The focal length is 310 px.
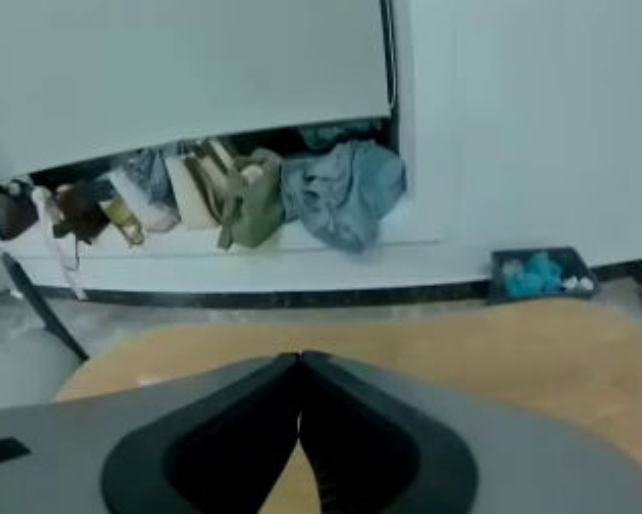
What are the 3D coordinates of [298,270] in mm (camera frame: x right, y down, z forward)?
(-73, 45, 1014)

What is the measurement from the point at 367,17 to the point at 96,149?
110.8 cm

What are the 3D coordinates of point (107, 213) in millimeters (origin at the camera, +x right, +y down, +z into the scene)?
(-820, -142, 1026)

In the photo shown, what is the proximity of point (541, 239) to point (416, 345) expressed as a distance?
69.5 centimetres

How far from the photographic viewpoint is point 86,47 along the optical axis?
748mm

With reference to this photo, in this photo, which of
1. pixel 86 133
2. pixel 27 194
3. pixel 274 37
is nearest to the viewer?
pixel 274 37

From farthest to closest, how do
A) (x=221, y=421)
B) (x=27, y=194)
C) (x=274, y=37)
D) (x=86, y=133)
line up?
(x=27, y=194) → (x=86, y=133) → (x=274, y=37) → (x=221, y=421)

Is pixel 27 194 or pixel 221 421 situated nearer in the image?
pixel 221 421

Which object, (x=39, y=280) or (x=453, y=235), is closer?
(x=453, y=235)

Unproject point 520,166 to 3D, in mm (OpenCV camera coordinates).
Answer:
(535, -221, 724)

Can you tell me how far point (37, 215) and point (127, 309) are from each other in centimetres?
70.6

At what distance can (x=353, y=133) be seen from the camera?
3.508 feet

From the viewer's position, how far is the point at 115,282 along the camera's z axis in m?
1.148

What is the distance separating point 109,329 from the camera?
1.181 metres

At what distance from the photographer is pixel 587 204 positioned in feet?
2.535

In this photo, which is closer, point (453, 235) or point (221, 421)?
point (221, 421)

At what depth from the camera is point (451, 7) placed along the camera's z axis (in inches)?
20.08

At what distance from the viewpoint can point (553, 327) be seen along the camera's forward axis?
0.424 meters

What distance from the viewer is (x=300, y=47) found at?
0.764 metres

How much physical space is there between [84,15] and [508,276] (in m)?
1.552

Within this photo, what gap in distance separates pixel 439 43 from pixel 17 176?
186.9cm

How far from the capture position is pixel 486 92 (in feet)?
2.033

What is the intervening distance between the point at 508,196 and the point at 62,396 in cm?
109.9
